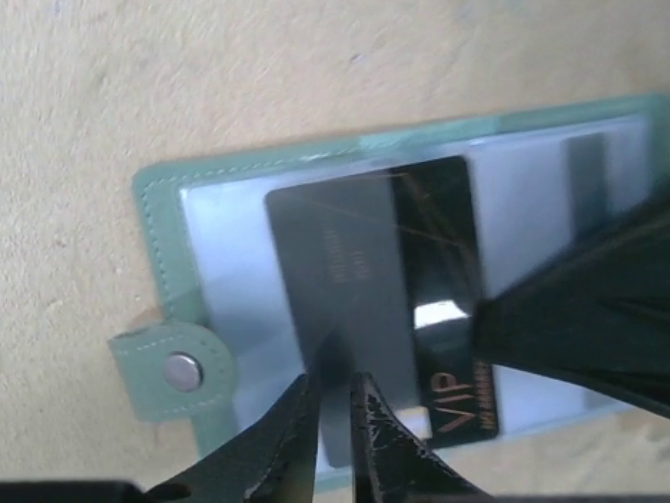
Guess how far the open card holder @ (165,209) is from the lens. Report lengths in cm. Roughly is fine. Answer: 15 cm
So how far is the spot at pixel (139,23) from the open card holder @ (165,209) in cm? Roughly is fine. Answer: 4 cm
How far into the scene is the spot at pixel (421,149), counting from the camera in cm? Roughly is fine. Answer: 16 cm
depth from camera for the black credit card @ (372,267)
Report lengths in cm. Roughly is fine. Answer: 16 cm
